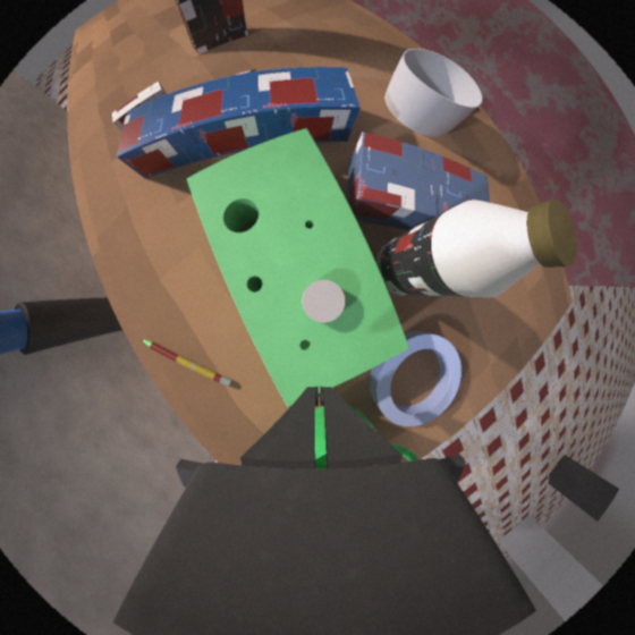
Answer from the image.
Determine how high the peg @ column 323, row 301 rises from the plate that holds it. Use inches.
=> 0.4
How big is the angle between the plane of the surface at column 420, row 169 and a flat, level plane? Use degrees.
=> 0
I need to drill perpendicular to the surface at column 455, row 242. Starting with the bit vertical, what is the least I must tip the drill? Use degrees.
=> 66
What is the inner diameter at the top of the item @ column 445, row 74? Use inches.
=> 4.2
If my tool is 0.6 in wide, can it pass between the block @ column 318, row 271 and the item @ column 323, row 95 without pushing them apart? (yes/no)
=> yes
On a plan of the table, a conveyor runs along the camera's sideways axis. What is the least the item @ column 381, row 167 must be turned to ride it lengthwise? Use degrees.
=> 6
